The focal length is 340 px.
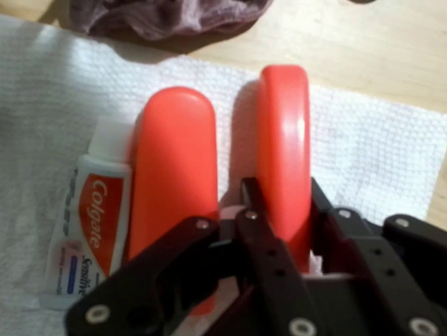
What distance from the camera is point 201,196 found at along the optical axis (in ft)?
0.497

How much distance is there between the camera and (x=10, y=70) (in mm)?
166

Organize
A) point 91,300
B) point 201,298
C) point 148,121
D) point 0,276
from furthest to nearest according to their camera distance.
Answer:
point 0,276 → point 148,121 → point 201,298 → point 91,300

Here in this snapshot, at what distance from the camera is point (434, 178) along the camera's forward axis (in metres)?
0.198

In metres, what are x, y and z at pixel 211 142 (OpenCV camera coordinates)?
(-0.006, -0.012, 0.155)

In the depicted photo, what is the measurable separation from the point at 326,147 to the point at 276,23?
0.233 ft

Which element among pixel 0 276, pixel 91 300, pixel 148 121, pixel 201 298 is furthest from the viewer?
pixel 0 276

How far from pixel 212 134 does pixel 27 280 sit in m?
0.124

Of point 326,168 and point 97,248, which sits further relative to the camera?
point 326,168

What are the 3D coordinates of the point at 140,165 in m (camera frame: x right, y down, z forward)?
(-0.037, -0.001, 0.151)

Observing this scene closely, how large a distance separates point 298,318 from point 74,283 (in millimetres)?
129

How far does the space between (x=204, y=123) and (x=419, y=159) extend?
128mm

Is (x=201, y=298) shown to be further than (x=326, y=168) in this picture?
No

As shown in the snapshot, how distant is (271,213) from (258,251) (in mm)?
44

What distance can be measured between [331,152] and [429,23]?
87 mm

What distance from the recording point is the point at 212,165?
0.155 meters

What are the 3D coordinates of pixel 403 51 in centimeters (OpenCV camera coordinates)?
(9.8, -6.3, 18.7)

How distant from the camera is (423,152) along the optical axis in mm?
195

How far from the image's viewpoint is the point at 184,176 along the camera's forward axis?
0.492 feet

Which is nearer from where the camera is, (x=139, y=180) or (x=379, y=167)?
(x=139, y=180)

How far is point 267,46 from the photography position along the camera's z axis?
0.180m

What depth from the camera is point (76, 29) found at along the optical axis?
0.547 ft

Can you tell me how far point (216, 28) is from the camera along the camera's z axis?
0.566 feet
